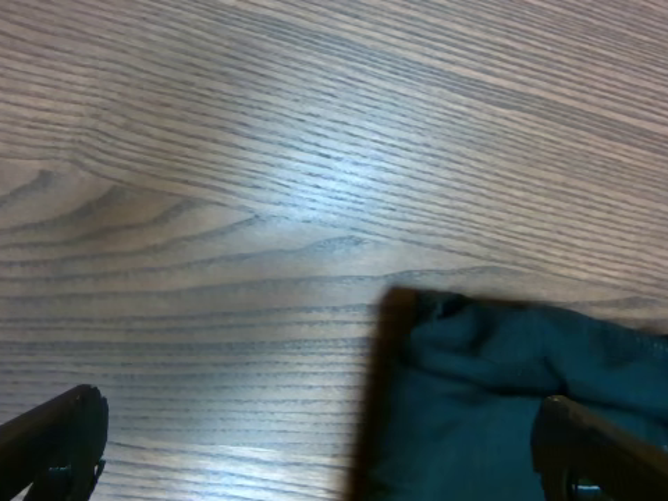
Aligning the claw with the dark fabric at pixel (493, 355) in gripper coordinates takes 9 centimeters to the right and 8 centimeters down.
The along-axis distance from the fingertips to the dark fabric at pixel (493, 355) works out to 11 centimeters.
